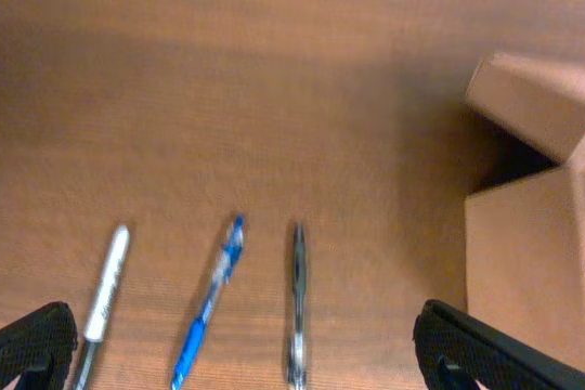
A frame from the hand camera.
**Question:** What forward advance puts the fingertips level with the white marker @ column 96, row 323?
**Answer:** 12.2 cm

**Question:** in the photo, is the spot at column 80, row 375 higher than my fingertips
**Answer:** no

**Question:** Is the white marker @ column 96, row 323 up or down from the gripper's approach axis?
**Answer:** down

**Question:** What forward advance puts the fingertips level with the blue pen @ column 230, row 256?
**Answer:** 16.3 cm

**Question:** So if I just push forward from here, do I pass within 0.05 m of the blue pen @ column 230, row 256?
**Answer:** no

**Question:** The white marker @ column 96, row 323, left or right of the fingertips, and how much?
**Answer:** left: 11.5 cm

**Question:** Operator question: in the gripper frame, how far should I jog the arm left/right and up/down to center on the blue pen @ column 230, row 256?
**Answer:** left: 1.7 cm, then down: 9.6 cm

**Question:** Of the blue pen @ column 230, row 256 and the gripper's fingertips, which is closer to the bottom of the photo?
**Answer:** the gripper's fingertips

